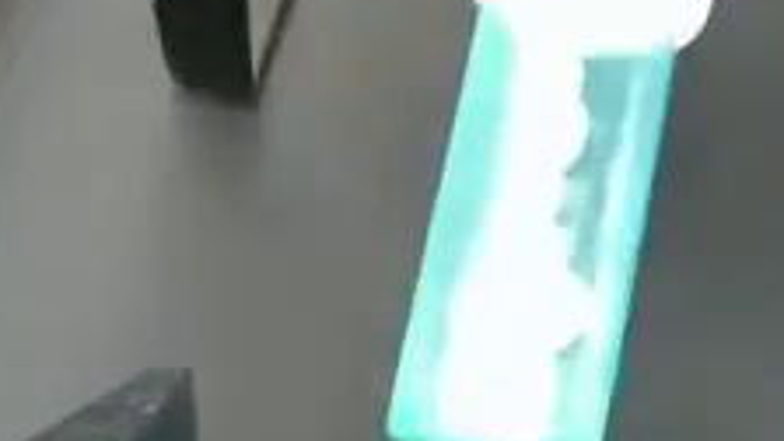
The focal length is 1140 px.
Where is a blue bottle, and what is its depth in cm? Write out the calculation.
Position in the image: (593, 1)
Opposite edges: (449, 156), (648, 196)
Size in the image = √((648 − 449)² + (196 − 156)²) = 203 px
True size ≈ 2.2 cm
Depth = focal length × true size ÷ size in the image = 1140 × 2.2 ÷ 203 = 12.4 cm
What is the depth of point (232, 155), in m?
0.132
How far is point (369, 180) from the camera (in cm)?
13.3
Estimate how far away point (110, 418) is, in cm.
9.2
